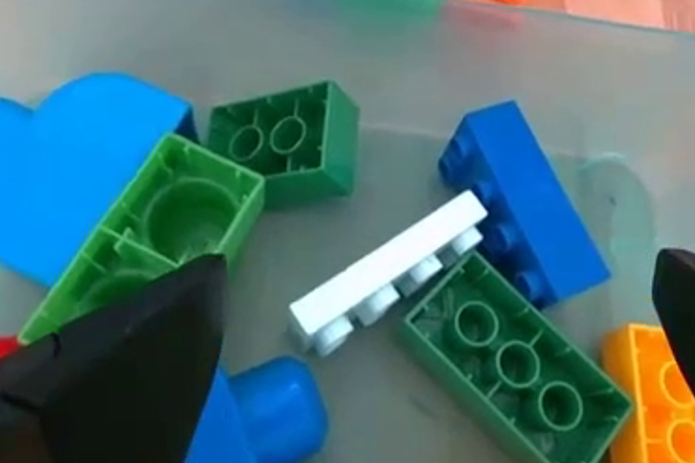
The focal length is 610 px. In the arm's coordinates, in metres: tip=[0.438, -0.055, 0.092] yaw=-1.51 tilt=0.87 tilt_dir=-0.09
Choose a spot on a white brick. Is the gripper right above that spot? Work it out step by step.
White brick: at (390, 272)
Spot straight below the gripper: (362, 369)
Offset right in the picture ≈ 0.003 m
Offset up in the picture ≈ 0.020 m
Picture right, in the arm's axes = (cos(yaw), sin(yaw)) = (cos(-1.51), sin(-1.51)) = (0.061, -0.998)
Picture up, in the arm's axes = (-sin(yaw), cos(yaw)) = (0.998, 0.061)
Move = offset right × picture right + offset up × picture up = 0.003 × (0.061, -0.998) + 0.020 × (0.998, 0.061) = (0.020, -0.002) m
Target = tip + move = (0.438, -0.055) + (0.020, -0.002) = (0.458, -0.057) m
Length of the move = √(0.020² + (-0.002)²) = 0.02010 m
Lined up (within 0.02 m)? 0.02010 ≥ 0.02, so no
